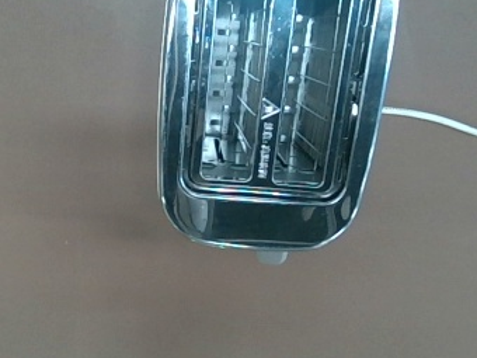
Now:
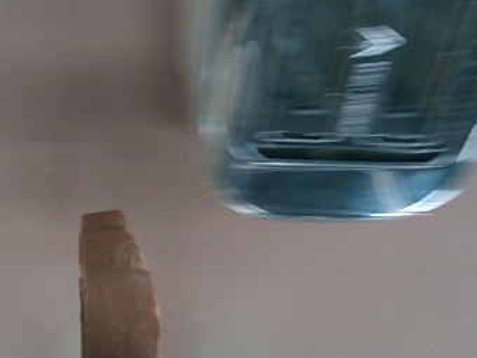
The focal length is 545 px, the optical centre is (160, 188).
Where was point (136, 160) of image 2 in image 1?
[132, 237]
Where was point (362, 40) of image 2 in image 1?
[266, 107]
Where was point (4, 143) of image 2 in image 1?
[27, 217]
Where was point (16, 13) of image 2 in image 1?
[46, 115]
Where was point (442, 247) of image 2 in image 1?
[408, 336]
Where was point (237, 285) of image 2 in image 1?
out of view
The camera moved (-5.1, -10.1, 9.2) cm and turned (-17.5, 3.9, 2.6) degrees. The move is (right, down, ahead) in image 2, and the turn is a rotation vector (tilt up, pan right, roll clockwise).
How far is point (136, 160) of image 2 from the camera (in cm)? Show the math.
Match in image 1: (132, 237)
Lens distortion: small
Without the rotation = (132, 237) rotated by (17.5, -3.9, -2.6) degrees = (92, 70)
Shift in y = 70 - 160 = -90 px
Pixels from centre = 70 - 188 = -118 px
Depth = (focal length * move down - pixels from centre * move ahead) / shift = (545 * (-10.1) - (-118) * 9.2) / (-90) = (-5504.5 - (-1085.6)) / (-90) = -4418.9 / (-90) = 49.1 cm
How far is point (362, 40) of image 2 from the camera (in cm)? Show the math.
Match in image 1: (266, 107)
Lens distortion: small
Without the rotation = (266, 107) rotated by (17.5, -3.9, -2.6) degrees = (228, -80)
Shift in x = 228 - 362 = -134 px
Pixels from centre = 228 - 160 = 68 px
Depth = (focal length * move right - pixels from centre * move ahead) / shift = (545 * (-5.1) - 68 * 9.2) / (-134) = (-2779.5 - 625.6) / (-134) = -3405.1 / (-134) = 25.4 cm
